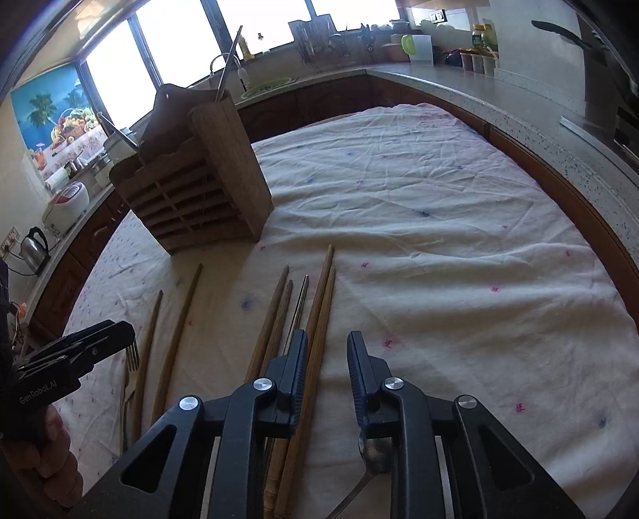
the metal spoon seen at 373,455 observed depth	3.8 inches
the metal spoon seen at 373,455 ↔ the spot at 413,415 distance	2.3 inches
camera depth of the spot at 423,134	11.8 inches
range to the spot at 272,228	9.3 inches
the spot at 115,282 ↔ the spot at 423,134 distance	20.4 inches
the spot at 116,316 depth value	8.8 inches
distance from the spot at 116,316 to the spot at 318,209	11.1 inches
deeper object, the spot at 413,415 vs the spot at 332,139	the spot at 332,139
